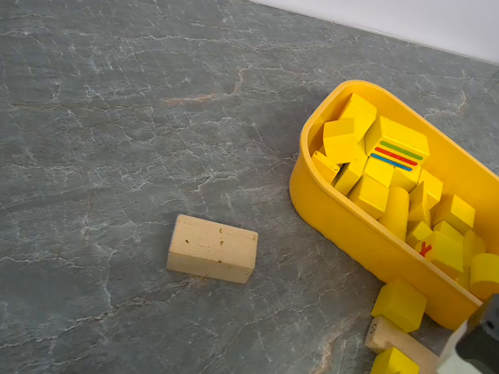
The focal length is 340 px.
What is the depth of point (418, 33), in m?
0.617
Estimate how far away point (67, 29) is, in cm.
32.4
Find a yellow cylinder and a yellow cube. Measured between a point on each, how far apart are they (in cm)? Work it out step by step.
Yellow cylinder: at (400, 194), depth ≈ 34.1 cm
Yellow cube: at (369, 194), depth ≈ 32.5 cm
Offset in the image plane ≈ 3.3 cm
Depth offset = 34.1 - 32.5 = 1.6 cm
Total distance = sqrt(offset in the image plane^2 + depth offset^2) = sqrt(3.3^2 + 1.6^2) = 3.7 cm
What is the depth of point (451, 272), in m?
0.319
